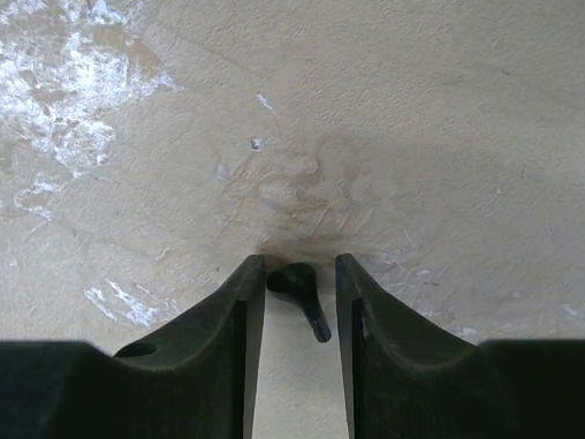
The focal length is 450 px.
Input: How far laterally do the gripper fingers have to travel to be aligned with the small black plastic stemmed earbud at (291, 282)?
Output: Left by 0.3 cm.
